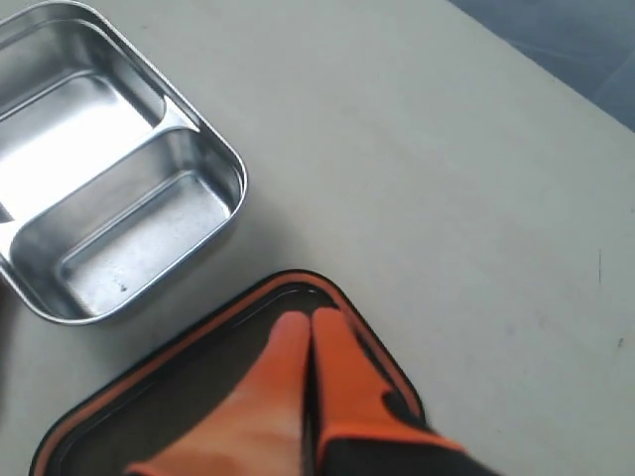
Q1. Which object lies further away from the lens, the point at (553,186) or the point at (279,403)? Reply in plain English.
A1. The point at (553,186) lies farther out.

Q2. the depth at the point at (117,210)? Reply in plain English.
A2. Its depth is about 36.0cm.

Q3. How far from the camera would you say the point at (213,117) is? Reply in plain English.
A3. The depth is 40.7cm.

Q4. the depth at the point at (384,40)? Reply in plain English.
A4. Somewhere near 45.5cm.

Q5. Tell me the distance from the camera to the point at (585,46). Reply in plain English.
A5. Estimated at 47.7cm.

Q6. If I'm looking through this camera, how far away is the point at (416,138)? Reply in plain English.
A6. 41.6cm or so.

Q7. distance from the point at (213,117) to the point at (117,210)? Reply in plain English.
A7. Roughly 11.0cm in a straight line.

